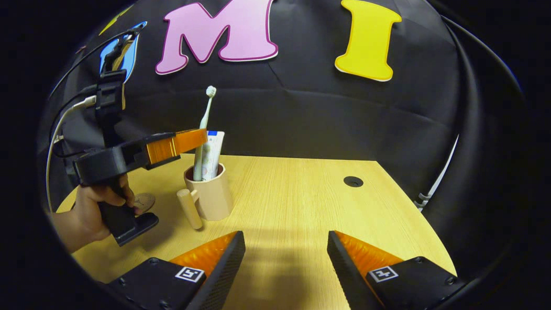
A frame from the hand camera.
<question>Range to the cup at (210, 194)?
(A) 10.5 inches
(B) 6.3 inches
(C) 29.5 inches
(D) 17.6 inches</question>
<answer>(A)</answer>
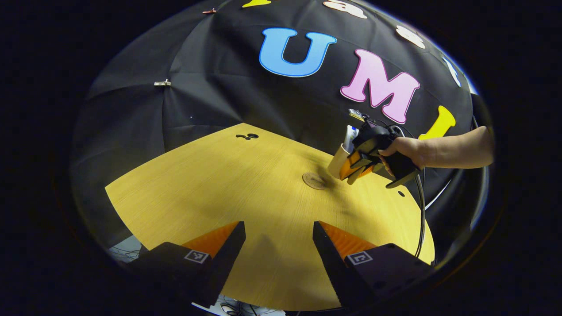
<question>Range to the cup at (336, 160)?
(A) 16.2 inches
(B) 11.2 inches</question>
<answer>(A)</answer>
